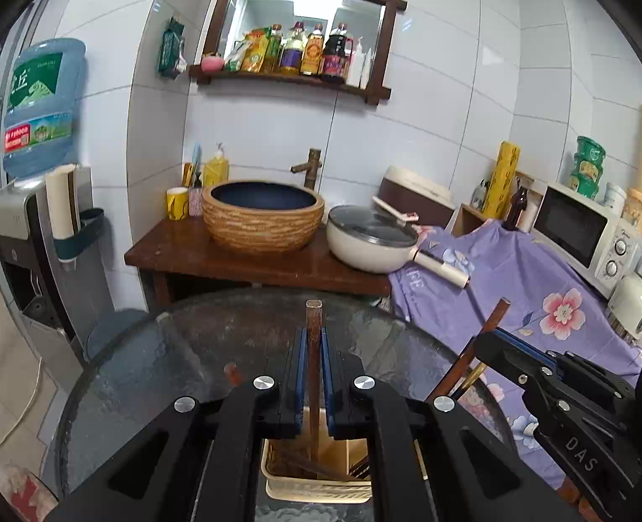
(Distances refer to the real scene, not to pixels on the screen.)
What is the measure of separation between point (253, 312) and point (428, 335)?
1.310 feet

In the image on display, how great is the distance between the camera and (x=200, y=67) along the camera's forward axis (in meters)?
0.674

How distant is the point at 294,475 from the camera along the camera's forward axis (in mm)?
153

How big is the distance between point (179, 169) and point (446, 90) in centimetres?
118.3

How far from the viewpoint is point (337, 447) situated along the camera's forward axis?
0.204m

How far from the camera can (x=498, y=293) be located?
0.697 meters

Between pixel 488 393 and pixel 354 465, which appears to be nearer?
pixel 354 465

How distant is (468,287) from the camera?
2.184 feet

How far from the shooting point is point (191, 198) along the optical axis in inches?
33.50

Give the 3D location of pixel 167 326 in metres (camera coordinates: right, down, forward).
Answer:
(-0.298, 0.127, 0.425)

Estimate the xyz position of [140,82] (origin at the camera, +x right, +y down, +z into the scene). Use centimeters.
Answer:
(-50.0, -50.6, 45.2)

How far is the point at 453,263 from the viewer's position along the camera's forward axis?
0.685 metres

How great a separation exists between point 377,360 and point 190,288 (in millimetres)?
662

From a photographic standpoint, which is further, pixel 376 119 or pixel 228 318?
pixel 376 119

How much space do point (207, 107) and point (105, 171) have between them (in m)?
0.490

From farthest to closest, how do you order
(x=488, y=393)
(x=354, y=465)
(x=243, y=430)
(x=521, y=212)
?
(x=521, y=212) → (x=488, y=393) → (x=354, y=465) → (x=243, y=430)

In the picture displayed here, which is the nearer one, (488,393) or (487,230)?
(488,393)

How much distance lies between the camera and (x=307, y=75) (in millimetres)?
738

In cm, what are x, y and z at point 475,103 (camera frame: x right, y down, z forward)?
(71.5, -72.8, 86.7)

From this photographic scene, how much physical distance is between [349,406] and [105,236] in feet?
2.971

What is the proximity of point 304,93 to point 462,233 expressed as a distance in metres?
0.949

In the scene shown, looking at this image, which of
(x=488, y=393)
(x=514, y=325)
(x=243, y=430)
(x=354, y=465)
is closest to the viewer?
(x=243, y=430)

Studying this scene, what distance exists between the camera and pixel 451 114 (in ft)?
2.948
